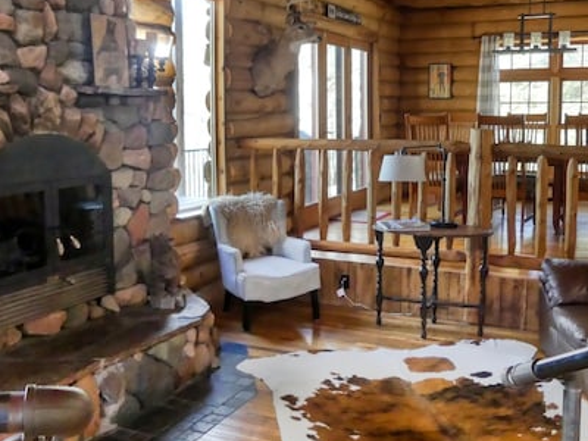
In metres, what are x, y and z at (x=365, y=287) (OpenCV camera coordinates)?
(0.54, 0.51, 5.59)

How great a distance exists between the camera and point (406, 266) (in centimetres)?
544

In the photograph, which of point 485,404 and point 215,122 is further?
point 215,122

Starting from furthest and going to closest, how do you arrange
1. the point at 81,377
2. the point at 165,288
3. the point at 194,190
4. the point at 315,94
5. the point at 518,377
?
1. the point at 315,94
2. the point at 194,190
3. the point at 165,288
4. the point at 81,377
5. the point at 518,377

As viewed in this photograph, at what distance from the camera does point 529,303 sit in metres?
5.06

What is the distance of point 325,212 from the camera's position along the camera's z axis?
5.91 m

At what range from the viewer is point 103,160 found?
13.2ft

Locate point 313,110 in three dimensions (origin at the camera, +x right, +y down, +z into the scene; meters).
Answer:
(0.20, -1.10, 7.27)

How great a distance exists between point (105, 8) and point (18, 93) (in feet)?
2.61

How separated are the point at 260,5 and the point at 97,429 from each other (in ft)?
12.9

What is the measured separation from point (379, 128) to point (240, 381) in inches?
208

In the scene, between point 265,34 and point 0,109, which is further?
point 265,34

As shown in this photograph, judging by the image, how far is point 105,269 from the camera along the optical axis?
13.4 feet

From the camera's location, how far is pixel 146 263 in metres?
4.41

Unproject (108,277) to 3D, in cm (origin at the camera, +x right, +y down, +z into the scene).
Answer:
(-103, 31, 411)

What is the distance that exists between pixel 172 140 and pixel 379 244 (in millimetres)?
1656

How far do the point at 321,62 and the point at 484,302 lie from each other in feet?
10.8

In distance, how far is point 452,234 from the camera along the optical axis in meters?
4.87

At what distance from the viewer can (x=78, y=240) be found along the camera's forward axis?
13.1 feet

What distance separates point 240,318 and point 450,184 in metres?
1.82

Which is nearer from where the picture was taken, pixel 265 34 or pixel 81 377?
pixel 81 377

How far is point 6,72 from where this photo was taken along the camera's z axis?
11.0 feet

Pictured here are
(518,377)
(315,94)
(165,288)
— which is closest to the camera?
(518,377)
